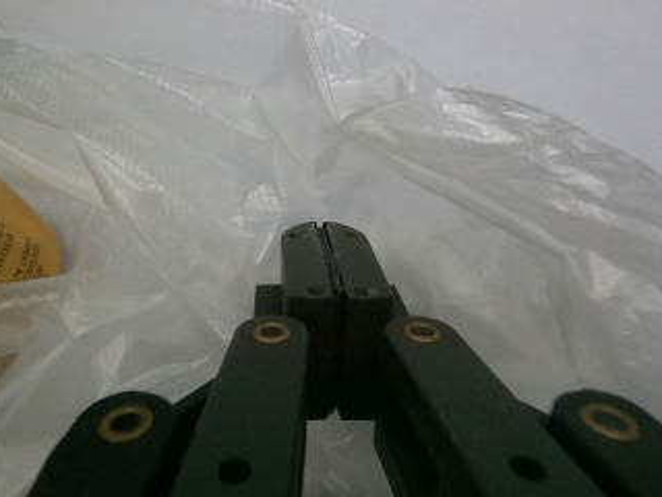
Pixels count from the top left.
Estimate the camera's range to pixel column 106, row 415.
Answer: 5.5 cm
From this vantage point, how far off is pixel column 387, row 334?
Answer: 7.3 cm
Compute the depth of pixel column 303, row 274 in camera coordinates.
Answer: 8.8 cm
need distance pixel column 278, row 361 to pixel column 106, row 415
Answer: 2.4 cm
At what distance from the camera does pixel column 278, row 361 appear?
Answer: 6.7 cm
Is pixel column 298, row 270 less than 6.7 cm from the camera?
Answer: no
